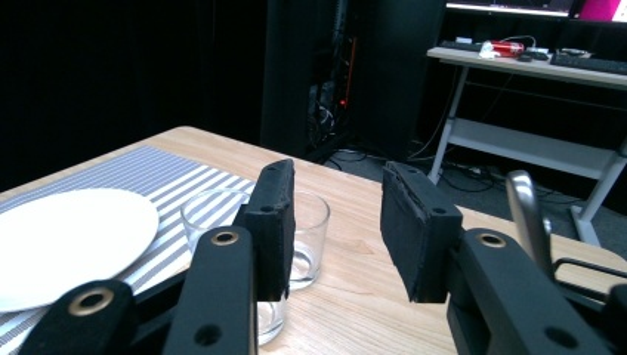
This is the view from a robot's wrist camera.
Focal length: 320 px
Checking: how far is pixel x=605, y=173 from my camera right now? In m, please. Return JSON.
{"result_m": 1.44}

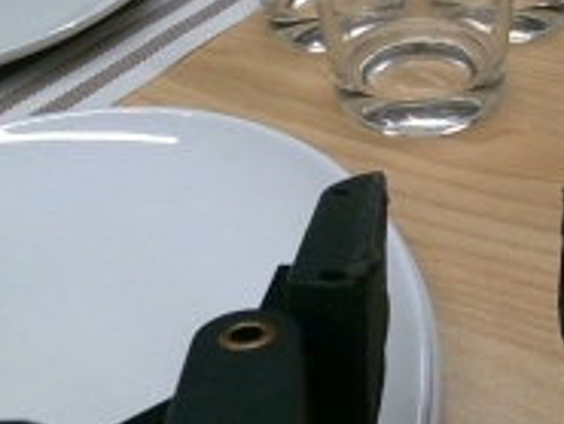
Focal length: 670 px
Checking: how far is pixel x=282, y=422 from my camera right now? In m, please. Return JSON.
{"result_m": 0.06}

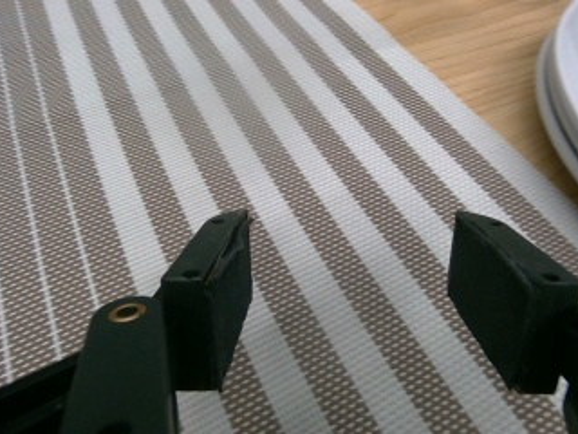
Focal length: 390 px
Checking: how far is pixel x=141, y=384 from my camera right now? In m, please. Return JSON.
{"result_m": 0.05}

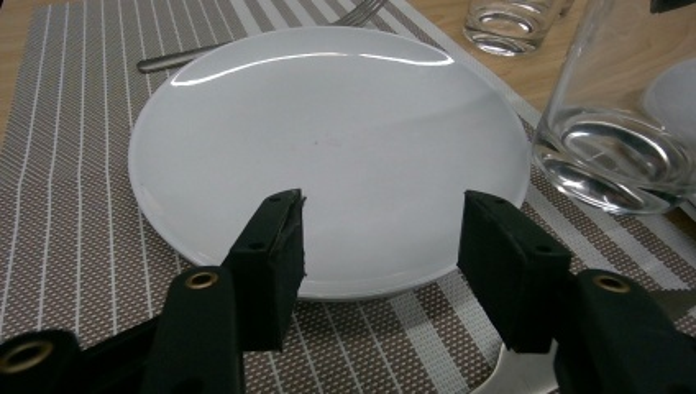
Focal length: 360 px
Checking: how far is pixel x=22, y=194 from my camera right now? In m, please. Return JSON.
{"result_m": 0.17}

